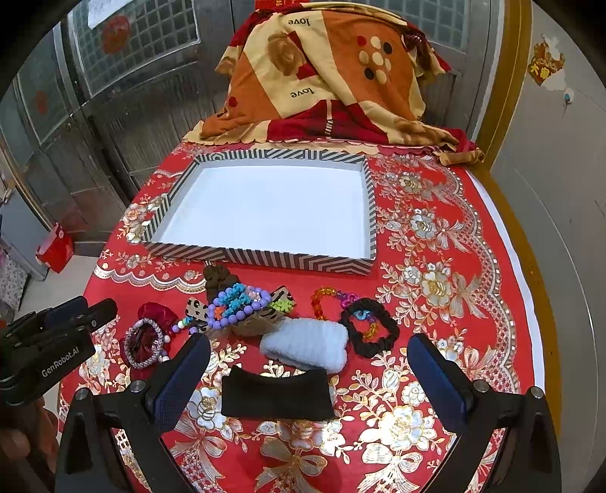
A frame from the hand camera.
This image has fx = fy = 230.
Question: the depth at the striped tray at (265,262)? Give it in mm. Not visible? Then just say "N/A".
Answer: 284mm

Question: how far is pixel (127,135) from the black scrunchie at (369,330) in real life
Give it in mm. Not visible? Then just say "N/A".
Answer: 1224mm

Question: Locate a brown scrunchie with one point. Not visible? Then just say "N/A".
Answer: (220,277)

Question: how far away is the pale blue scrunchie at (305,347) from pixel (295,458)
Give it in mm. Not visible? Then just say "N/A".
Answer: 122mm

